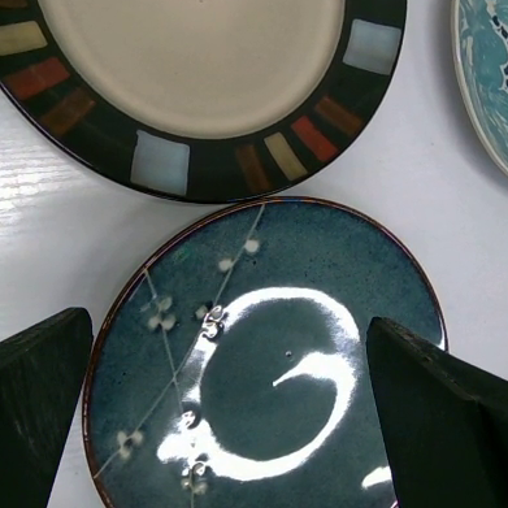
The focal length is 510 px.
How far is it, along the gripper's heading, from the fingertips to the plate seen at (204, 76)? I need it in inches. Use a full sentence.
The remaining forward travel before the fingers are even with the plate seen at (204, 76) is 6.1 in.

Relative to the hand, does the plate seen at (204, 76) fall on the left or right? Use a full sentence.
To center on the plate seen at (204, 76), the arm must translate left.

